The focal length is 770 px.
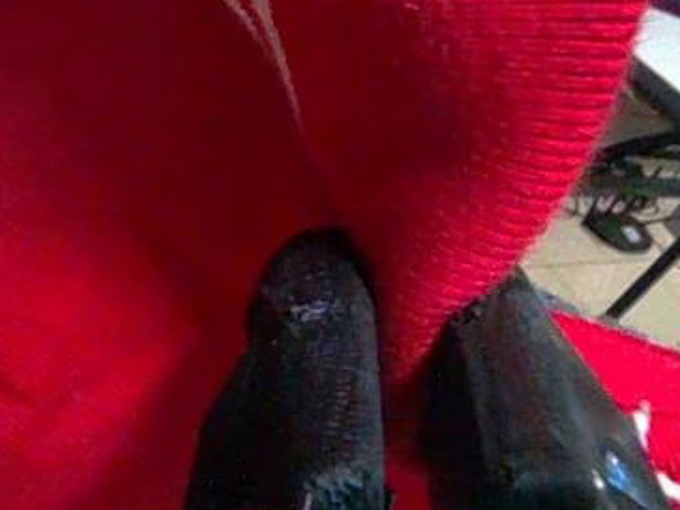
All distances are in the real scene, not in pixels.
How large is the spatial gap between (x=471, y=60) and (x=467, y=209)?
0.52 inches

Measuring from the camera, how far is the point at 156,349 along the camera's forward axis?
4.68 inches

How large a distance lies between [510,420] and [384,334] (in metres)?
0.016

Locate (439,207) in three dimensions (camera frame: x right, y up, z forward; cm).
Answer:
(0.9, 0.4, 6.8)

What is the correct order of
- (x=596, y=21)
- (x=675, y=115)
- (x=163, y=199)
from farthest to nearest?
(x=675, y=115) > (x=163, y=199) > (x=596, y=21)

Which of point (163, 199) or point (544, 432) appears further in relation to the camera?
point (163, 199)

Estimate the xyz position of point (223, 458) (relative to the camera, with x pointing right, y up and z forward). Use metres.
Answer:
(-0.010, -0.018, 0.067)

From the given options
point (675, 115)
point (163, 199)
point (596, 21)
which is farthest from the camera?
point (675, 115)

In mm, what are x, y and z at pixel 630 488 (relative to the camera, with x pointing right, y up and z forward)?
(23, -18, 62)

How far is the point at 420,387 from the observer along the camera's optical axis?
79 mm

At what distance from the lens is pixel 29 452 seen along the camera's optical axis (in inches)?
4.88

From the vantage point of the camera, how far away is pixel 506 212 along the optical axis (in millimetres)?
67

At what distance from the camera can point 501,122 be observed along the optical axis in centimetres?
6.3

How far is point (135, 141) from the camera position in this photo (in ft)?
0.327

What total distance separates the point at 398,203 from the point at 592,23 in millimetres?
23

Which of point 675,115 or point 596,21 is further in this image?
point 675,115

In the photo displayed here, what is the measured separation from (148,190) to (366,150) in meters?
0.045

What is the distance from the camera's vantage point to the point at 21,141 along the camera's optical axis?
10.4 centimetres

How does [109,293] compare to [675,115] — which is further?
[675,115]

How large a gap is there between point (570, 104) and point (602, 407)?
26 millimetres

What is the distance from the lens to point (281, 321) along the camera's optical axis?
0.069 m

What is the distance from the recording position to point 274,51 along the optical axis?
72mm
